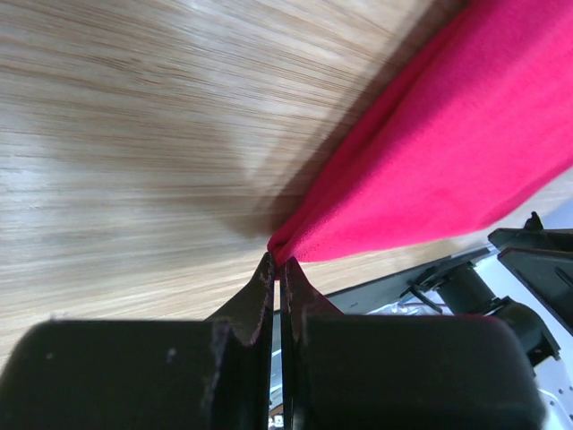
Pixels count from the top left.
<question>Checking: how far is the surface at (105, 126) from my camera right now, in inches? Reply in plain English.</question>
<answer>The depth at the surface at (105, 126) is 2.8 inches.</answer>
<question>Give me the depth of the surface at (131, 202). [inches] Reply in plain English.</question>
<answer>The z-distance from the camera to the surface at (131, 202) is 3.7 inches.</answer>
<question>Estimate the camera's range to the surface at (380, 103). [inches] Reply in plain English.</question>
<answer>The range from the camera to the surface at (380, 103) is 4.3 inches.</answer>
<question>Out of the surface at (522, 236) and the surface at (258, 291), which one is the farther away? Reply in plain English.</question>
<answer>Checking the surface at (522, 236) against the surface at (258, 291), the farther from the camera turns out to be the surface at (522, 236).</answer>
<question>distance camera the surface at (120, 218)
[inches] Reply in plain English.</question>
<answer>The surface at (120, 218) has a depth from the camera of 3.8 inches.</answer>
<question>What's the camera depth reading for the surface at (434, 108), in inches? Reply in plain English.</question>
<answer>The range from the camera to the surface at (434, 108) is 4.5 inches.</answer>
